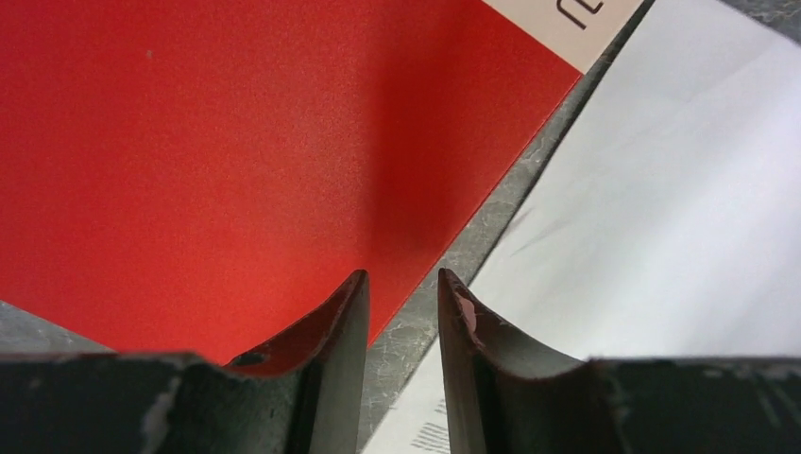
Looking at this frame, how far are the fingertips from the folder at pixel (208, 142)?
3.4 inches

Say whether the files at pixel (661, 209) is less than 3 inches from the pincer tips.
no

